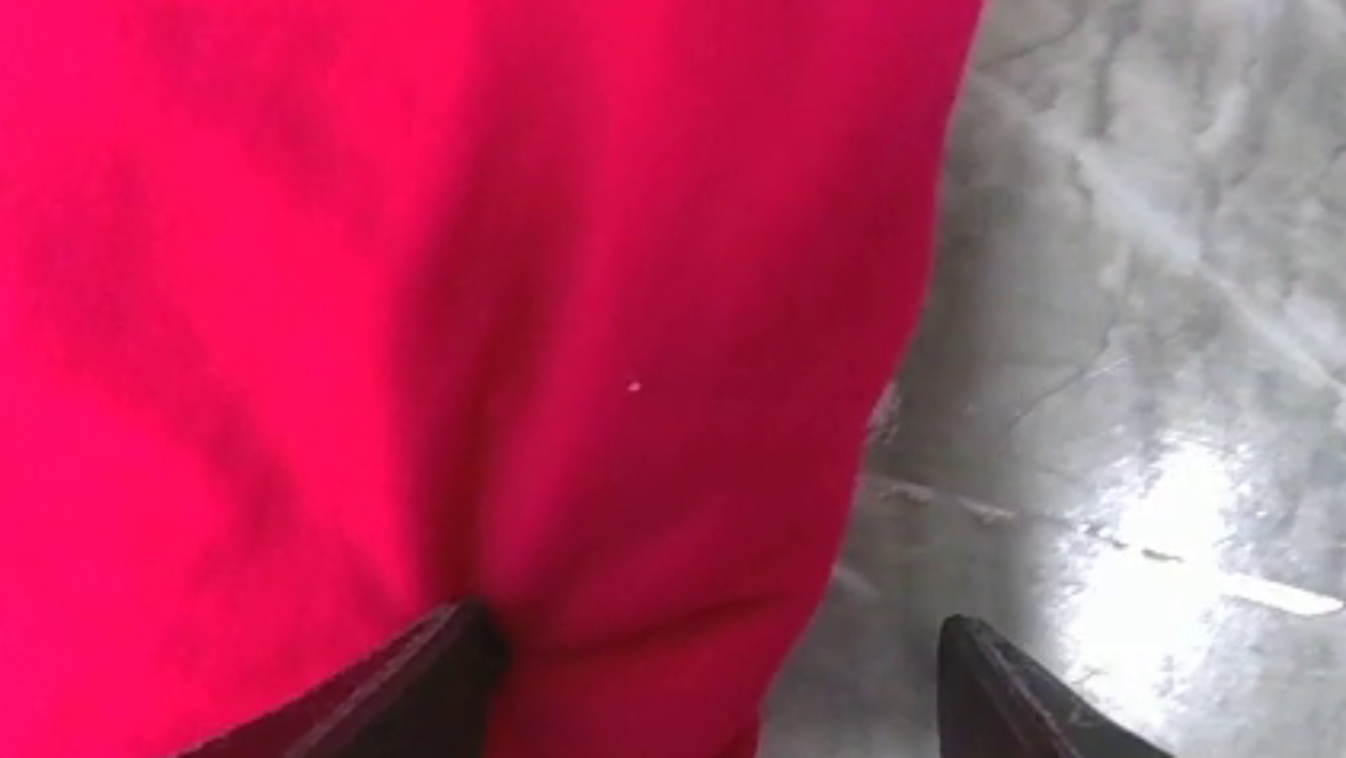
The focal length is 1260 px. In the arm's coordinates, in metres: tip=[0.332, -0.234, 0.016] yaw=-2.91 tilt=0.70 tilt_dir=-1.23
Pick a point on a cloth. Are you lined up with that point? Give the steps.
Cloth: at (340, 171)
Where the gripper would land if lowered vertically: (709, 649)
Offset right in the picture ≈ -0.038 m
Offset up in the picture ≈ 0.054 m
Picture right, in the arm's axes = (cos(yaw), sin(yaw)) = (cos(-2.91), sin(-2.91)) = (-0.973, -0.230)
Picture up, in the arm's axes = (-sin(yaw), cos(yaw)) = (0.230, -0.973)
Move = offset right × picture right + offset up × picture up = -0.038 × (-0.973, -0.230) + 0.054 × (0.230, -0.973) = (0.049, -0.044) m
Target = tip + move = (0.332, -0.234) + (0.049, -0.044) = (0.381, -0.278) m
Distance to move = √(0.049² + (-0.044)²) = 0.066 m
Lined up (within 0.02 m)? 0.066 ≥ 0.02, so no
